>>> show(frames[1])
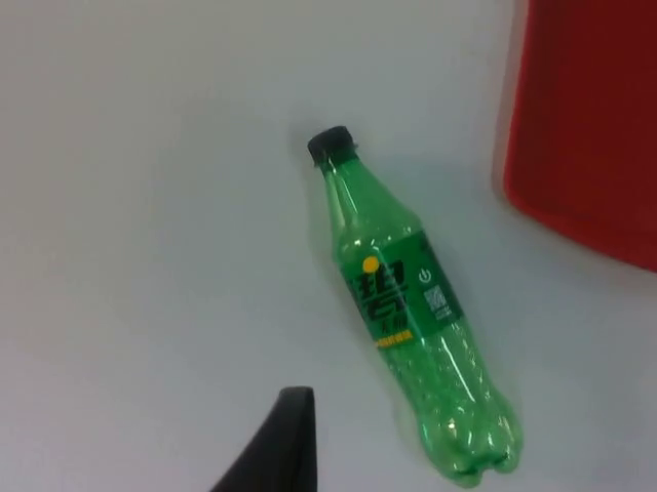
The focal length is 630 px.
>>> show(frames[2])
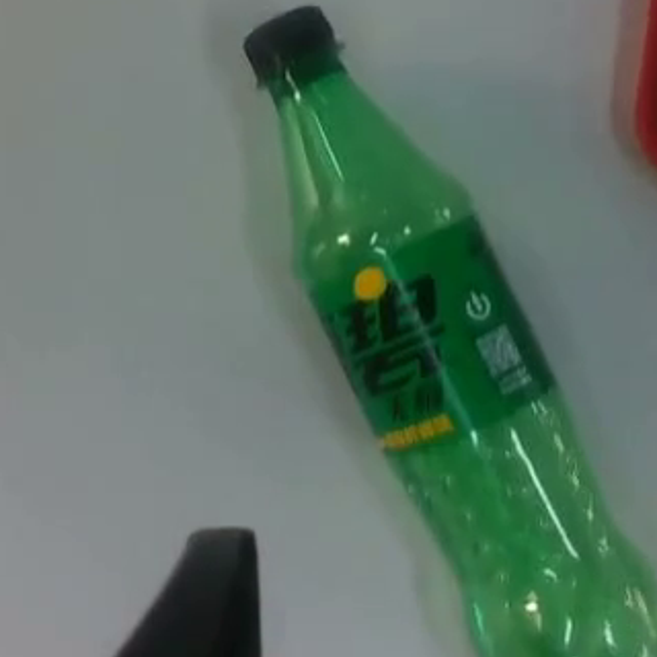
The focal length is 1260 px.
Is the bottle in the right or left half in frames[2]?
Right
